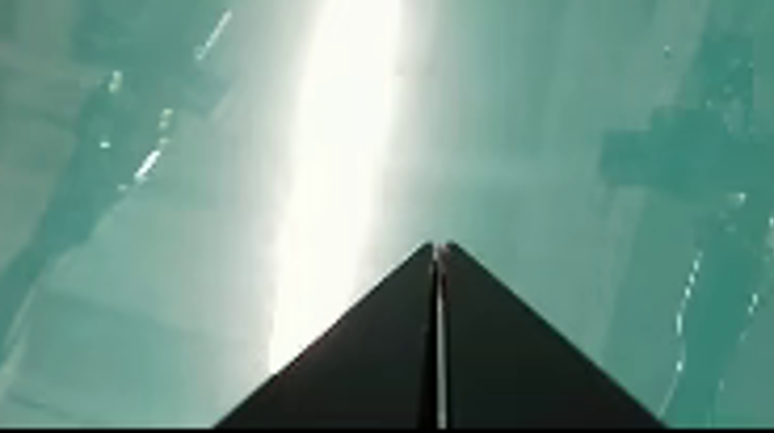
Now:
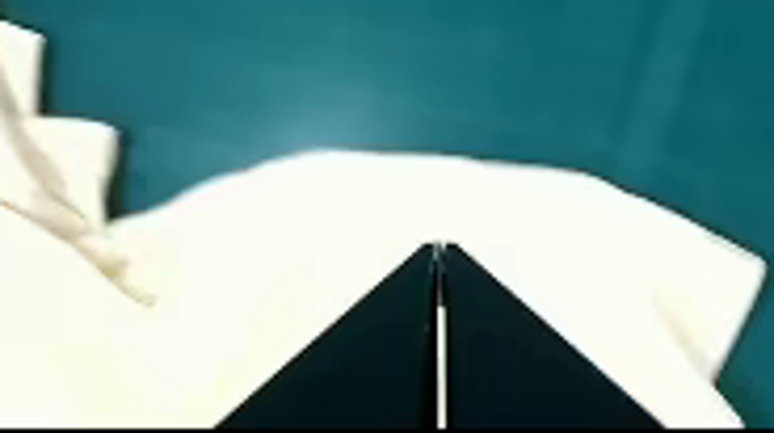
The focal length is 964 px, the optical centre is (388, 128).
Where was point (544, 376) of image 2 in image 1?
on the gripper
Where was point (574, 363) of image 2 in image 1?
on the gripper
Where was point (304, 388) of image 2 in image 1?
on the gripper
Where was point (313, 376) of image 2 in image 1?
on the gripper
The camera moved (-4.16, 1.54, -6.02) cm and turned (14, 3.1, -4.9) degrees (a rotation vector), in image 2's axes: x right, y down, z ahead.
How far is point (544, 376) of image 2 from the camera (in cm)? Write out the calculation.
Same point in image 1: it moves with the camera, so can't triangulate
Depth: about 11.7 cm
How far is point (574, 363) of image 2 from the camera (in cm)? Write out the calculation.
Same point in image 1: it moves with the camera, so can't triangulate
Depth: about 11.9 cm
